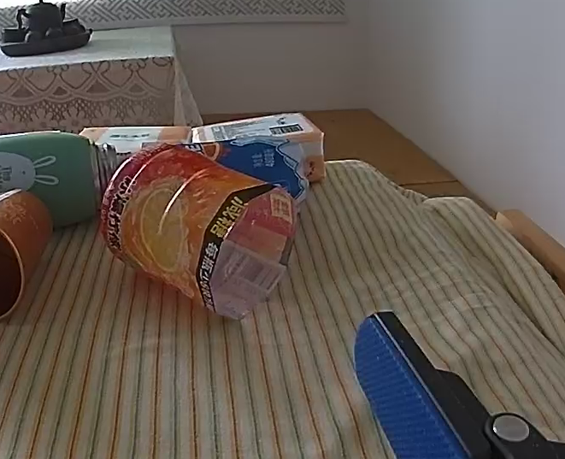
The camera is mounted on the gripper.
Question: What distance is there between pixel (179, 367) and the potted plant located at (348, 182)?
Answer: This image doesn't seem to have a potted plant in it.

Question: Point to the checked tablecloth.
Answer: No checked tablecloth in view, so I can't say.

Question: which of pixel (78, 390) and pixel (123, 82) does the camera see from farther away
Answer: Pixel (123, 82) is deeper.

Question: is there a striped tablecloth here
Write 1 for yes and 0 for no.
Answer: 1

